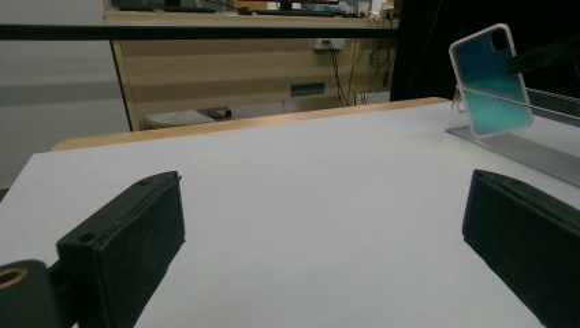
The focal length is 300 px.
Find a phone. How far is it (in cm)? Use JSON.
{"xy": [480, 52], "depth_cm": 40.9}
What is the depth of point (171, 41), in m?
1.246
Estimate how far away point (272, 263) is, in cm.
21.7
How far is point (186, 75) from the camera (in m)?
1.339
